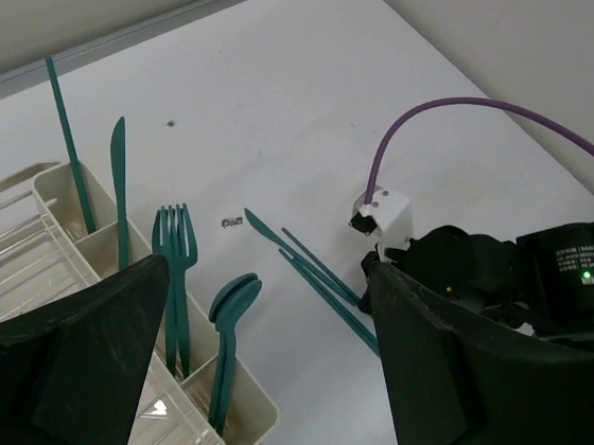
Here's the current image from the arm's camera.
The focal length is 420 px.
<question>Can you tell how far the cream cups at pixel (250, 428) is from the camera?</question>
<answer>about 313 mm</answer>
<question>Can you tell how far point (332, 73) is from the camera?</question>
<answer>about 702 mm</answer>
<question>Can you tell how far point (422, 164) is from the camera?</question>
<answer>about 671 mm</answer>
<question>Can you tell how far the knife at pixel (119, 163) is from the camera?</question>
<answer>about 296 mm</answer>
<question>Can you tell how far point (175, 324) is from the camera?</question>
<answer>about 318 mm</answer>
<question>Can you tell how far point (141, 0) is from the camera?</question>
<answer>about 623 mm</answer>
